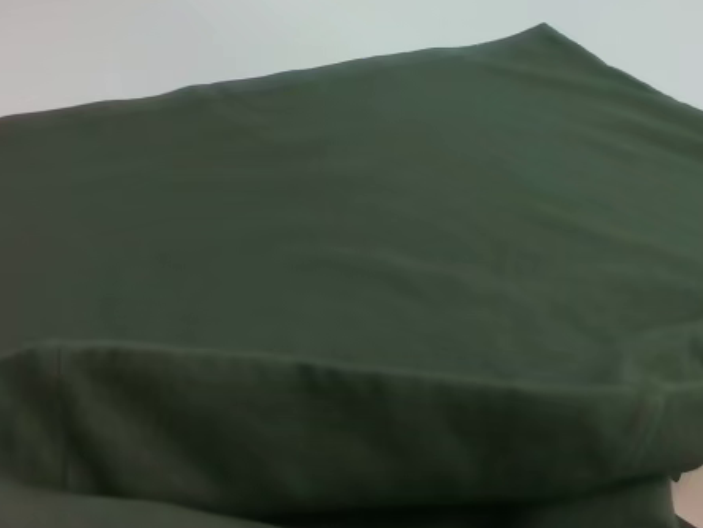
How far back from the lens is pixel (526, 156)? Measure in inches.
The depth of pixel (526, 156) is 20.0 in.
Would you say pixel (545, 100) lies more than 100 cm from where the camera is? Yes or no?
No
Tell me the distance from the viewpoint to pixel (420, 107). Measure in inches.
From the viewpoint of this photo, pixel (420, 107) is 21.5 in away.
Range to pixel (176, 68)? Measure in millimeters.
Pixel (176, 68) is at a depth of 555 mm.
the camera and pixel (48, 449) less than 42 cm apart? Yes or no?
Yes
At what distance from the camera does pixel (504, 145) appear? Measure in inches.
The z-distance from the camera to pixel (504, 145) is 20.3 in.
